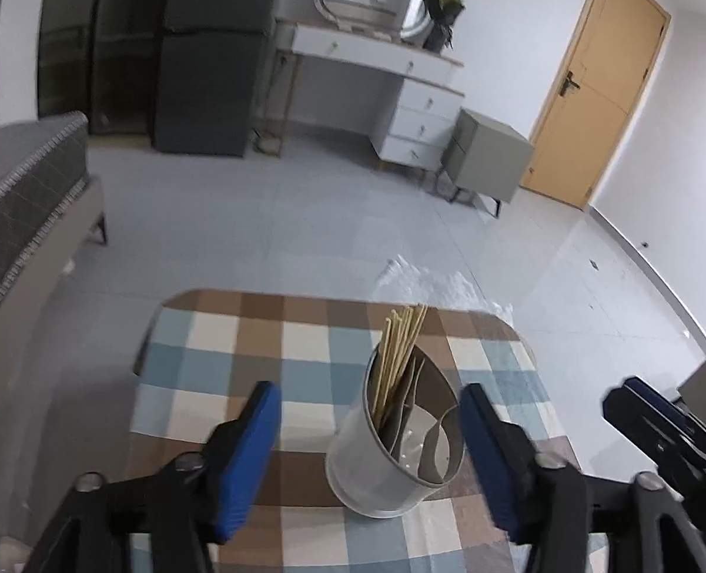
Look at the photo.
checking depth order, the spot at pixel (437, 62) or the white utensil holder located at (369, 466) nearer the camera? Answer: The white utensil holder located at (369, 466)
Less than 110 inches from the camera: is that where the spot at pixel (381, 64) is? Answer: Yes
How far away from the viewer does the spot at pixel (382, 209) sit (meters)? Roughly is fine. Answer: 1.62 meters
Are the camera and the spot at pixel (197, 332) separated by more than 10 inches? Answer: Yes
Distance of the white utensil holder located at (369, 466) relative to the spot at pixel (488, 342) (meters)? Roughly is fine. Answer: 0.39 meters
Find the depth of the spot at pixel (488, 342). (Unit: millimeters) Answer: 570 millimeters
